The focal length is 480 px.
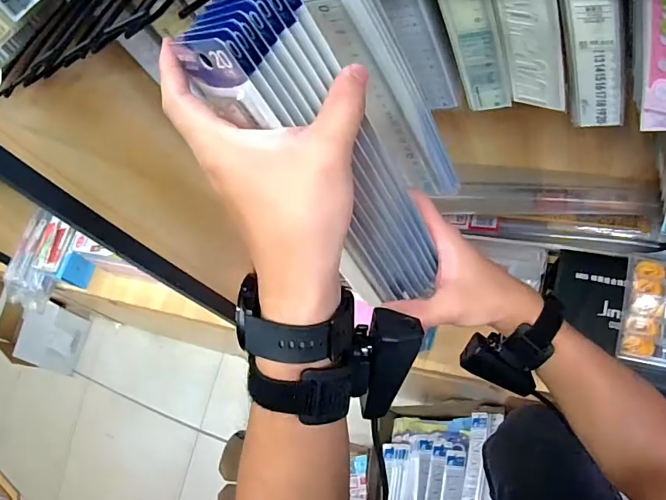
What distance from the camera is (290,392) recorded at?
0.810 ft

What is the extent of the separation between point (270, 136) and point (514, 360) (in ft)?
0.916

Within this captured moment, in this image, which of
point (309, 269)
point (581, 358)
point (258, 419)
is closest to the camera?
point (309, 269)

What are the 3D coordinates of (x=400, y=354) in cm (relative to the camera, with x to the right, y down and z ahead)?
(4.1, 6.2, 28.0)

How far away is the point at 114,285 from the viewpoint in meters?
1.005

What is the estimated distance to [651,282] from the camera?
0.488 metres

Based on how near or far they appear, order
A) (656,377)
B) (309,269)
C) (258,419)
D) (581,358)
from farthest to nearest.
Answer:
1. (656,377)
2. (581,358)
3. (258,419)
4. (309,269)

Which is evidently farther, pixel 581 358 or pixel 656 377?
pixel 656 377

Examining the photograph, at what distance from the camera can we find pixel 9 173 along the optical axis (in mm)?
443

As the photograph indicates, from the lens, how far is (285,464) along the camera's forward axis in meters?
0.263

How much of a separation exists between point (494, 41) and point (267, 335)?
1.006 feet

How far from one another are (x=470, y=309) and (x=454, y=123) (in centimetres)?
38.1

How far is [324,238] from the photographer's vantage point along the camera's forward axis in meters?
0.225

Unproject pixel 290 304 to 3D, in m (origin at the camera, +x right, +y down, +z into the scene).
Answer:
(-0.021, 0.026, 0.229)

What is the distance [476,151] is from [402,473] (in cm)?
56.5

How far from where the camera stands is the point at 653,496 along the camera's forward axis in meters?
0.273

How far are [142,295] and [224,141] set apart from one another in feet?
2.670

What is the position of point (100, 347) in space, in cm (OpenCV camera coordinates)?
(-84.5, 33.1, 156.2)

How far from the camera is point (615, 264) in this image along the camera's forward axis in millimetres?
539

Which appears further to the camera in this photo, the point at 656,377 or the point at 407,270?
the point at 656,377

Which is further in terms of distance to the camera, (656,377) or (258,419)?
(656,377)

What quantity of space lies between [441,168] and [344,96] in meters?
0.188

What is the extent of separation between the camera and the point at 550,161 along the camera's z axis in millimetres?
627
